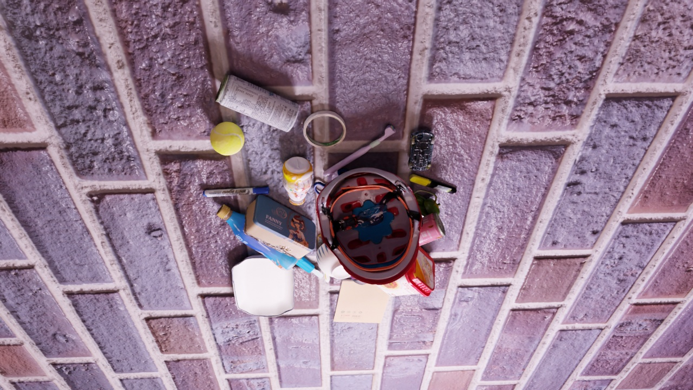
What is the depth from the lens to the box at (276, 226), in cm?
113.8
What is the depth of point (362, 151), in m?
1.030
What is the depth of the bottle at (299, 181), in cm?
106.2
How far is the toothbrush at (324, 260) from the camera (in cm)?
128.5
